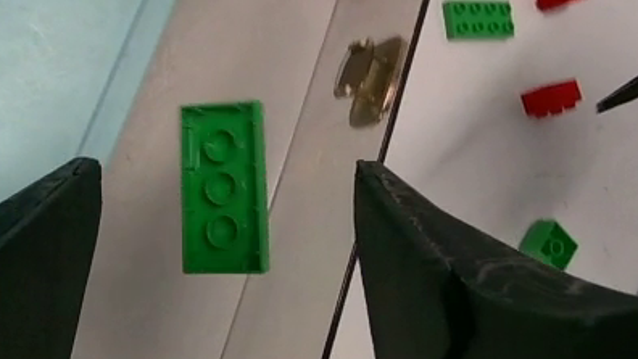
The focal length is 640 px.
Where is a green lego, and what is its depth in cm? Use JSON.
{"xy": [546, 242], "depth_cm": 49.7}
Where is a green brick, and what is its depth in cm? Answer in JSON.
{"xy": [472, 20], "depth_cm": 51.6}
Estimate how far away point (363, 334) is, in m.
0.447
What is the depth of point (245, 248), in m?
0.239
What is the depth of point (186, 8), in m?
0.433
